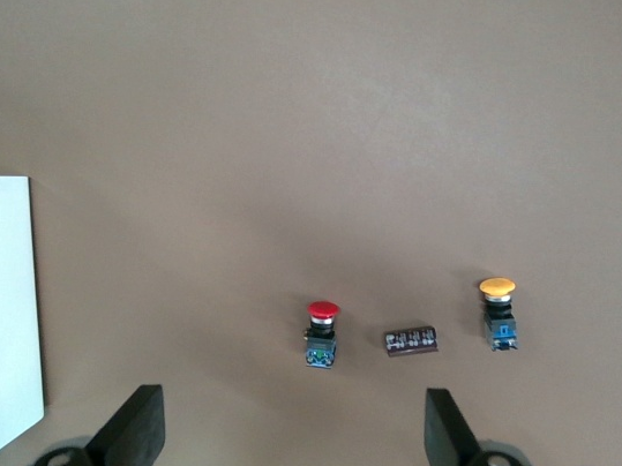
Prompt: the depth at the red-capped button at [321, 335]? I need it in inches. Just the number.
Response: 21.6

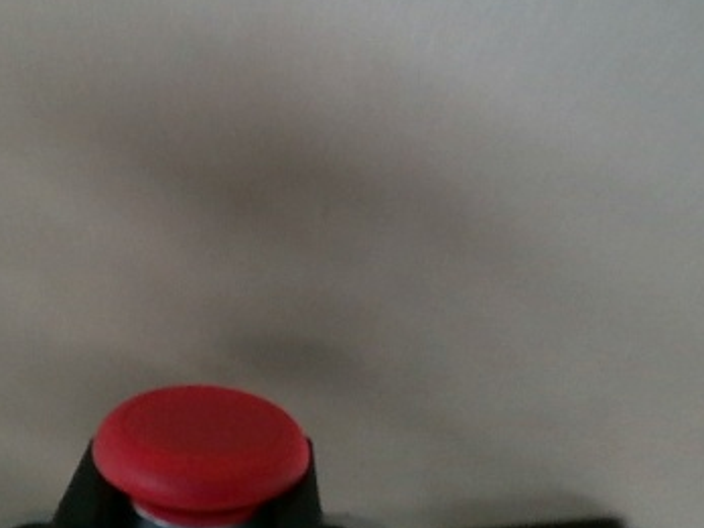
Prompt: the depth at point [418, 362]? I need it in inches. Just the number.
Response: 9.5

